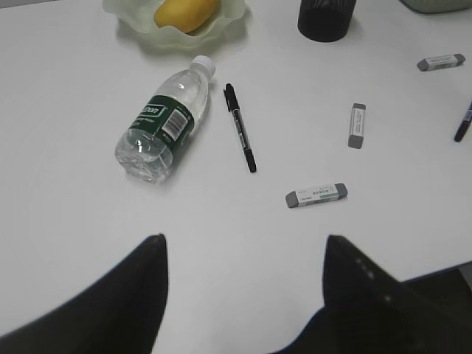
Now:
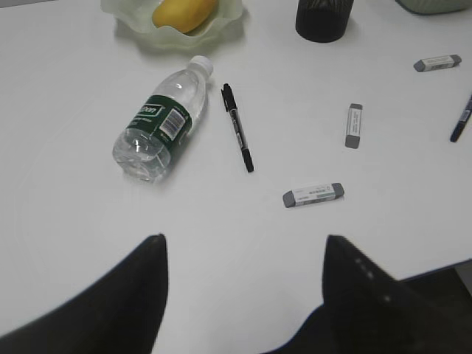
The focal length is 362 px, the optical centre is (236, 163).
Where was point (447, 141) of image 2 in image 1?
[450, 142]
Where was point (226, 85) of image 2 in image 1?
[228, 85]
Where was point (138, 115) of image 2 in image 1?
[140, 115]
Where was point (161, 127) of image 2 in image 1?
[163, 127]
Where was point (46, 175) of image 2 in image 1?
[48, 176]
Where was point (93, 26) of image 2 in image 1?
[95, 26]
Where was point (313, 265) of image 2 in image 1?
[315, 266]
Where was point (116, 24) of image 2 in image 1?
[118, 24]
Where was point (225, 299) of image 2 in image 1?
[227, 300]
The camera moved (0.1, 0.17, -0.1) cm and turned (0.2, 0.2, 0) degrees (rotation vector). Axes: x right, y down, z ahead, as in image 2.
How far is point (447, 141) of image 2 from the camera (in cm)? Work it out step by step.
Match in image 1: (450, 142)
Lens distortion: small
With the camera's turn undone = (450, 142) rotated by (-0.2, -0.2, 0) degrees = (448, 143)
Disparity in y = 143 - 141 = 2 px, too small to triangulate
Depth ≈ 44.1 cm
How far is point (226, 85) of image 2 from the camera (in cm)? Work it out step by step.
Match in image 1: (228, 85)
Lens distortion: small
With the camera's turn undone = (228, 85) rotated by (-0.2, -0.2, 0) degrees = (227, 86)
Disparity in x = 227 - 226 = 1 px, too small to triangulate
Depth ≈ 48.0 cm
